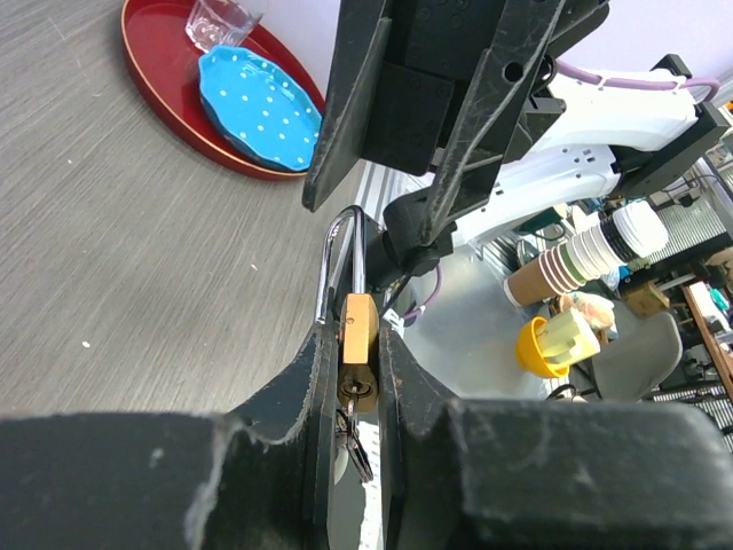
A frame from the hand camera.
> Tell me the distance from the camera to the brass padlock located at 361,324. Roughly is fine.
around 14 cm
> I'd like to know which is nearer the camera: the steel shackle located at 341,258 or the small key located at 353,397.
the small key
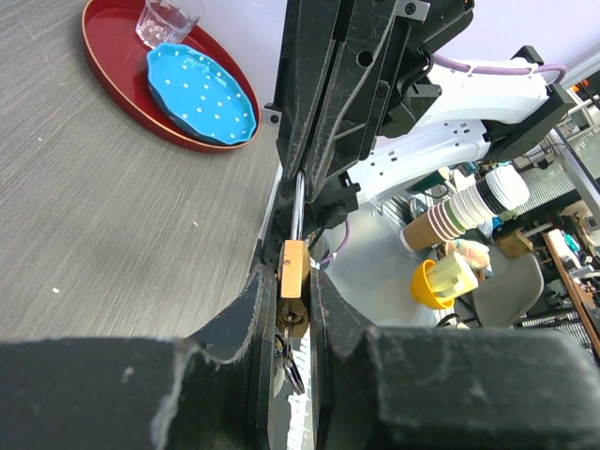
> Tell me the distance from the camera to pixel 553,241. Roughly is fine.
around 272 cm
> I'd like to know which is nearer the camera: pixel 69,434 or pixel 192,109.
pixel 69,434
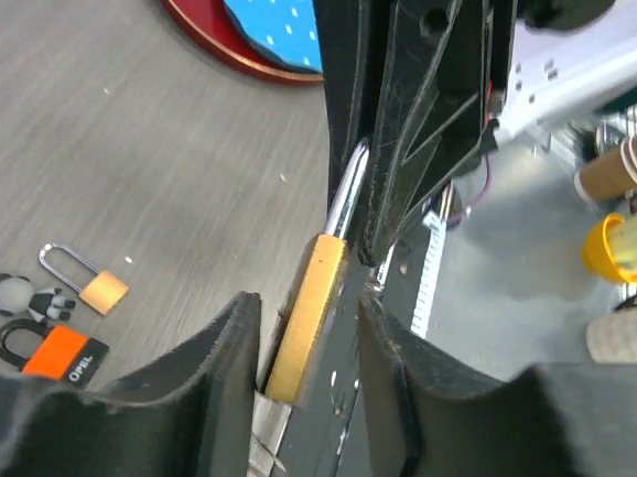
> Tell me the distance from the camera to the grey toy located at 15,296. Roughly is fine.
around 32 cm
> I'd like to know which is nearer the camera: the silver bar located at 348,192 or the orange tag located at 60,354.
the silver bar
